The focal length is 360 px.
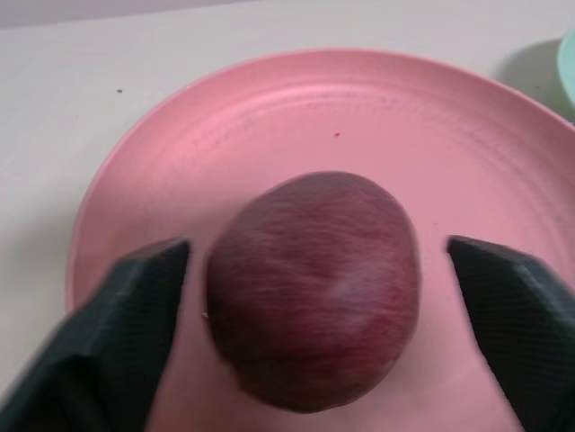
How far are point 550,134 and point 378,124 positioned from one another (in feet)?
0.244

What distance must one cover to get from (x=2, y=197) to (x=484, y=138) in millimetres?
228

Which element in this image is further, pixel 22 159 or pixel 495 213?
pixel 22 159

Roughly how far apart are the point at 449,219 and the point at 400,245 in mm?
74

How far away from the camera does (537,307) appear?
0.063 m

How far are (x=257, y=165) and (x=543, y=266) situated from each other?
124mm

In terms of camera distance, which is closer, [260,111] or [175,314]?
[175,314]

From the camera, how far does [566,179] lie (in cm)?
14.1

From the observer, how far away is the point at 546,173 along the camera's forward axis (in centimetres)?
14.7

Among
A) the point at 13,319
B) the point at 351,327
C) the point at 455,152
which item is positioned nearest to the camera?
the point at 351,327

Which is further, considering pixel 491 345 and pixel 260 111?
pixel 260 111

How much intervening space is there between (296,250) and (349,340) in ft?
0.073

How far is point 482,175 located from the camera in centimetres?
16.0

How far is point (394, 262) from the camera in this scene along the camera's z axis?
83 mm

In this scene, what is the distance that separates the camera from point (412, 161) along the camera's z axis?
168 mm

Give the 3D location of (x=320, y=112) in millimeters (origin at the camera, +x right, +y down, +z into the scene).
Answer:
(17, -56, 189)

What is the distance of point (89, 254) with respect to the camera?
126mm

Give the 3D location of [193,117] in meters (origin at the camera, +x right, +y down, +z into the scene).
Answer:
(-0.048, -0.051, 0.180)

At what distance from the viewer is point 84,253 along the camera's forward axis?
126 millimetres

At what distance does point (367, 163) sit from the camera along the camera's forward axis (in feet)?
0.554

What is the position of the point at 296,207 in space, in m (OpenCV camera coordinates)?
(0.002, -0.003, 0.090)

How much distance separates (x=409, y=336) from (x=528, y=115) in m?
0.130

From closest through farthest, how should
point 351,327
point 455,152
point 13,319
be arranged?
point 351,327 → point 13,319 → point 455,152
